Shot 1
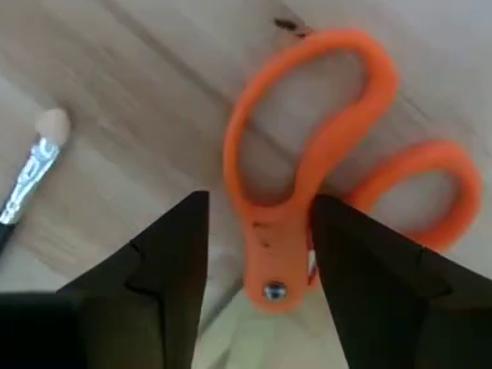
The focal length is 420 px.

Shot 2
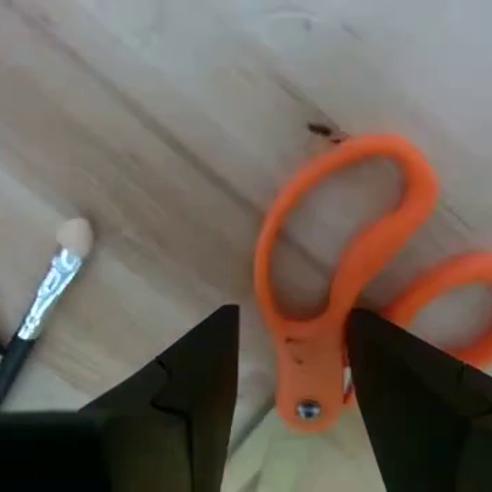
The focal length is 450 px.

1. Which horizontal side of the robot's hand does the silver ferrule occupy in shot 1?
left
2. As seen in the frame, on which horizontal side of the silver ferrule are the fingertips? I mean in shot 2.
right
